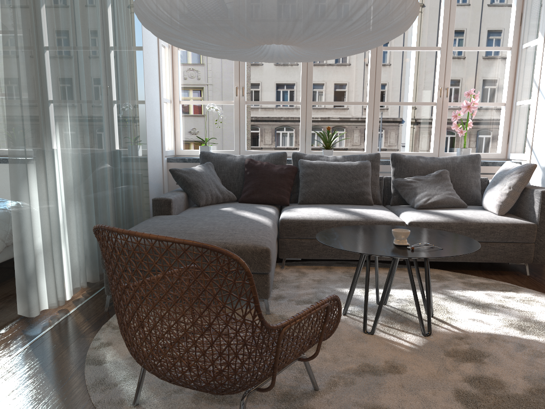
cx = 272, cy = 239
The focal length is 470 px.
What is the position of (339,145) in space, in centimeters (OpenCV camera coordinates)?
(818, -1154, 5763)

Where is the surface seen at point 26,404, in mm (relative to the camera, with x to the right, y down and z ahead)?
(-924, 618, 1767)

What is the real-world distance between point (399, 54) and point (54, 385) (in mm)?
57951

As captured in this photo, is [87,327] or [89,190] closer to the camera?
[87,327]

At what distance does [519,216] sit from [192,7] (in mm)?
2991

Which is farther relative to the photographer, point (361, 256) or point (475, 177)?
point (475, 177)

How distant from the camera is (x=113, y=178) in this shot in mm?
3307

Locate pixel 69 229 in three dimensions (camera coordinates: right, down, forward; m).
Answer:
(-1.15, -0.06, 2.67)

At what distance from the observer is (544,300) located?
2971 millimetres

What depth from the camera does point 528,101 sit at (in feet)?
14.6

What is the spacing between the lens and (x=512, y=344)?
230cm

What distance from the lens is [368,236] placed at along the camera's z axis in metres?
2.57

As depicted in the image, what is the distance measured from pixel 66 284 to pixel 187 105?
203 feet

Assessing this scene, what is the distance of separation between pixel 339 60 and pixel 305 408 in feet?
194

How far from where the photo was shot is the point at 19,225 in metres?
2.18

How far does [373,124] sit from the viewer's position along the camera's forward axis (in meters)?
4.85

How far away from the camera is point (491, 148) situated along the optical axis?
4884cm

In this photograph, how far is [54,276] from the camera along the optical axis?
8.23 feet

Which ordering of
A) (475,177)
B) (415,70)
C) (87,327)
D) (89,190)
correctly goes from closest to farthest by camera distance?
(87,327), (89,190), (475,177), (415,70)

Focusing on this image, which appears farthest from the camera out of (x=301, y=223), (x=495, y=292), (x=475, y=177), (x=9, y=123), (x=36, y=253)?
(x=475, y=177)

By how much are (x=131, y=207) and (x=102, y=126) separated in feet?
2.50

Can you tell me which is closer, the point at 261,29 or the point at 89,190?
the point at 261,29

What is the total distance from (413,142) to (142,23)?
175 feet
